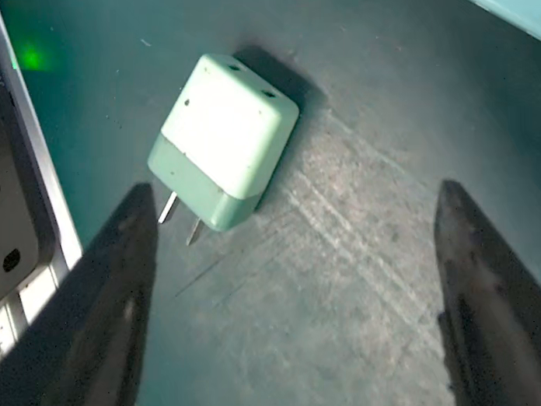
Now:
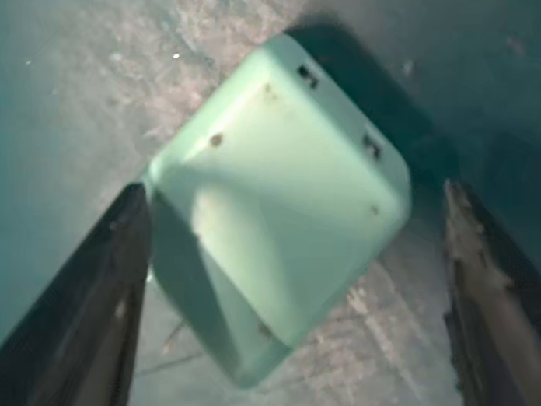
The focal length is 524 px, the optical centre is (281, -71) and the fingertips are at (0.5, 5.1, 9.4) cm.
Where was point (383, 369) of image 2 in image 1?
[314, 237]
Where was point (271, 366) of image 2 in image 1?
[240, 218]
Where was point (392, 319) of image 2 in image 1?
[313, 203]
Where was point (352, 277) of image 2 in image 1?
[277, 167]
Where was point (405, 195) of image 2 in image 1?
[293, 115]
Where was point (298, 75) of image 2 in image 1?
[226, 66]
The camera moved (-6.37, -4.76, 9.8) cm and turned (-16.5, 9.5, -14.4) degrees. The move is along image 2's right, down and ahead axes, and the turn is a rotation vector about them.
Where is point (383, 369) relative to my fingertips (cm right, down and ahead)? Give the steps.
Match in image 1: (314, 237)
Lens distortion: small
With the camera's turn undone = (314, 237) rotated by (16.5, -9.5, 14.4) degrees = (176, 51)
Shift in y = 51 − 369 = -318 px
Pixels from centre = 51 − (-71) = 122 px
Depth = (focal length × move down − pixels from centre × move ahead) ÷ shift = (524 × (-4.76) − 122 × 9.8) ÷ (-318) = (-2494.24 − 1195.6) ÷ (-318) = -3689.84 ÷ (-318) = 11.6 cm
Right of the camera ≈ 2.3 cm
Down from the camera ≈ 9.1 cm
Offset = (right, down, depth) − fingertips = (2.3, 9.1, 11.6) − (0.5, 5.1, 9.4) = (1.8, 4.0, 2.2) cm
If I closed now, would that point be between the fingertips? no
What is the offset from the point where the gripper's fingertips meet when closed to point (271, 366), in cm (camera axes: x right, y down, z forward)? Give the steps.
Match in image 1: (240, 218)
Lens distortion: small
With the camera's turn undone = (240, 218) rotated by (16.5, -9.5, 14.4) degrees = (111, 24)
Shift in y = 24 − 366 = -342 px
Pixels from centre = 24 − (-71) = 95 px
Depth = (focal length × move down − pixels from centre × move ahead) ÷ shift = (524 × (-4.76) − 95 × 9.8) ÷ (-342) = (-2494.24 − 931) ÷ (-342) = -3425.24 ÷ (-342) = 10.0 cm
Right of the camera ≈ -0.2 cm
Down from the camera ≈ 7.8 cm
Offset = (right, down, depth) − fingertips = (-0.2, 7.8, 10.0) − (0.5, 5.1, 9.4) = (-0.7, 2.7, 0.6) cm
If I closed now, would that point be between the fingertips? no
